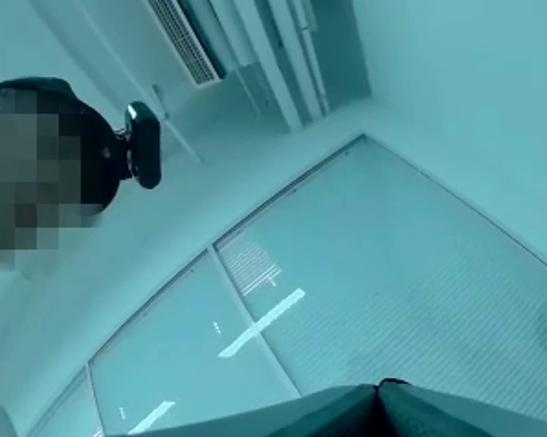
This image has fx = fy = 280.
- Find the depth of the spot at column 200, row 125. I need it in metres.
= 2.46
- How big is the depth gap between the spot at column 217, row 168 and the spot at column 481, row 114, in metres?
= 1.12
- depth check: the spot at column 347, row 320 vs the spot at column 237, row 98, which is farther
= spot at column 237, row 98
